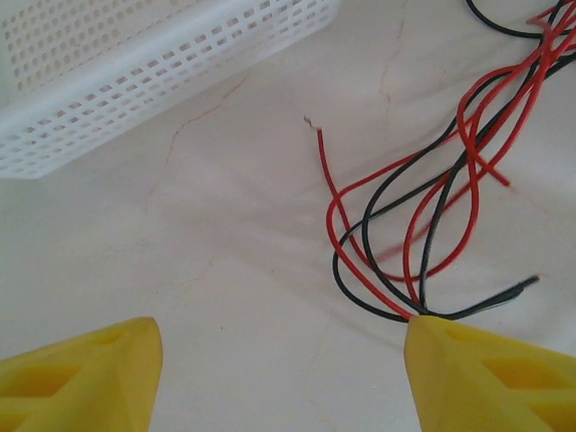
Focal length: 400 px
[INFO] lateral gap from the gripper to the perforated white basket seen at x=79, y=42: Left by 17.3 cm.
